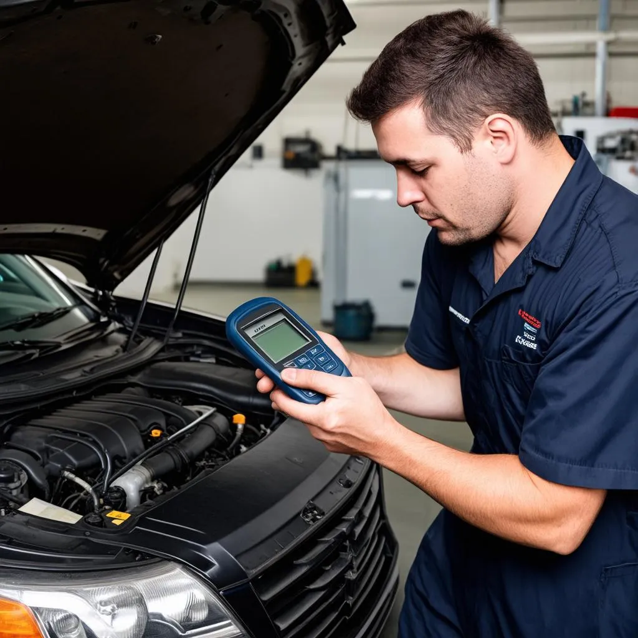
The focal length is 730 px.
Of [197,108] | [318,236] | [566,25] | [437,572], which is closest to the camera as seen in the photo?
[437,572]

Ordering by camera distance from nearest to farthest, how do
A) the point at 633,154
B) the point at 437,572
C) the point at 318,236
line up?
the point at 437,572, the point at 633,154, the point at 318,236

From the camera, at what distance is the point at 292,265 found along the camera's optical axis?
36.6ft

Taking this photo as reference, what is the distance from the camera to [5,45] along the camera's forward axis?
3.97 feet

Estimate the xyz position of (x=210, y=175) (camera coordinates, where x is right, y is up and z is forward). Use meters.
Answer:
(-0.30, 0.39, 2.00)

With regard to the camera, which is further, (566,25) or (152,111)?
(566,25)

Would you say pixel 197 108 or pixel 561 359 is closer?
pixel 561 359

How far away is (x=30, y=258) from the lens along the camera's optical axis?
7.79ft

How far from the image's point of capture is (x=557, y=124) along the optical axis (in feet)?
22.7

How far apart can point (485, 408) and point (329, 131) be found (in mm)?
10504

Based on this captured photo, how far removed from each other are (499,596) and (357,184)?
616cm

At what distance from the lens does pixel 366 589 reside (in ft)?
5.42

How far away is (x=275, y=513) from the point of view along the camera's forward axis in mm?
1431

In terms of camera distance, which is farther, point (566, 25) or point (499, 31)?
point (566, 25)

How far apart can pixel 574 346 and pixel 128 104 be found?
112cm

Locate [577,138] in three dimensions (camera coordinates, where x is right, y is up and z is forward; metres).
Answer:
(0.45, 0.31, 1.27)

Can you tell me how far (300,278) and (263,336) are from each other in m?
9.66

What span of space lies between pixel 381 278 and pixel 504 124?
20.3ft

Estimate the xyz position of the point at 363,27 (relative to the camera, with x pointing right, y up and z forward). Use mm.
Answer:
(535, 3507, 8773)

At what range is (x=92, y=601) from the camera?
1.18 metres

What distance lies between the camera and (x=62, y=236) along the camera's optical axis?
6.66 ft

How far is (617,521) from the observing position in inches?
44.6

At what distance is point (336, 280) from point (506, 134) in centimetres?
635
